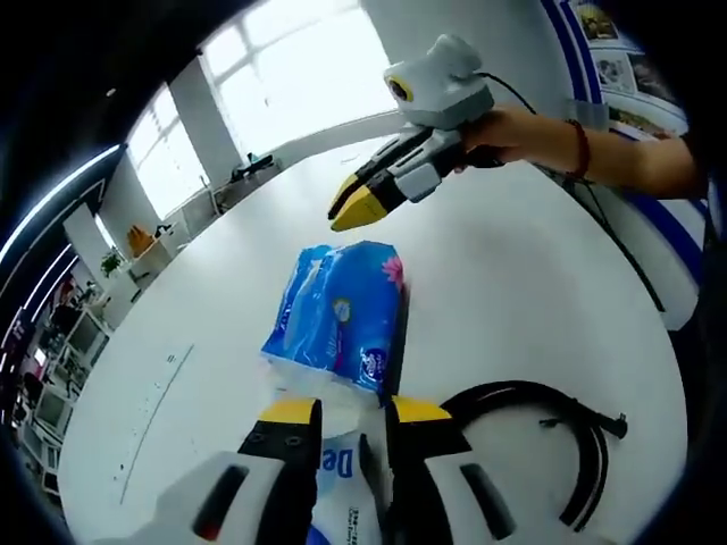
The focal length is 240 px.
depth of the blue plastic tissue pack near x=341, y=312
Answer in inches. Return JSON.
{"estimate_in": 6.7}
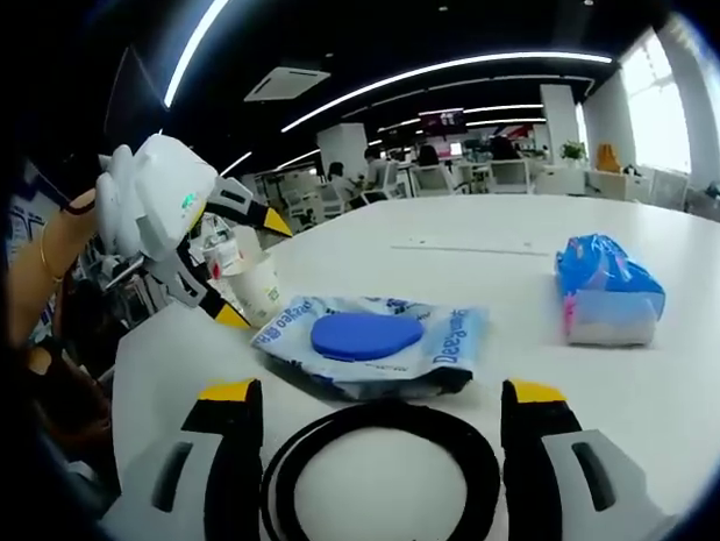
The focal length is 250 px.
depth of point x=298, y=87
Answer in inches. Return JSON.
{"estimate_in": 100.8}
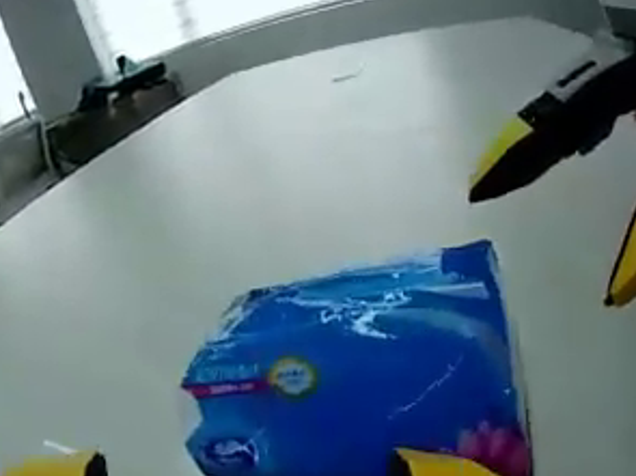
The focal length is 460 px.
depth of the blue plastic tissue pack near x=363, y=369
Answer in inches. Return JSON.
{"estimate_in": 6.0}
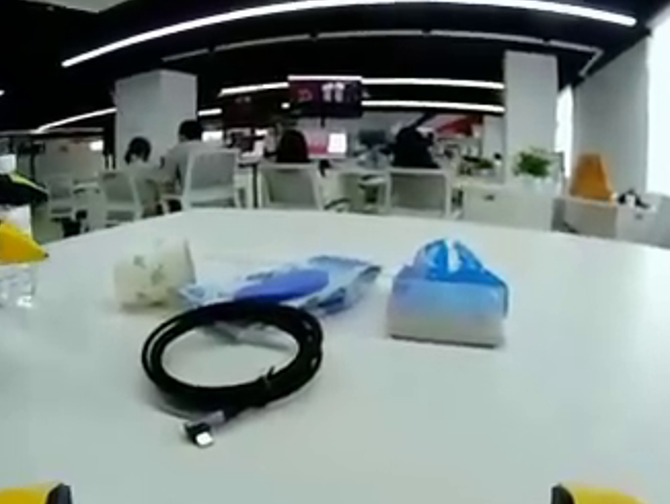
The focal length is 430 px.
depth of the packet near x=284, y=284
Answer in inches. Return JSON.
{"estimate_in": 17.3}
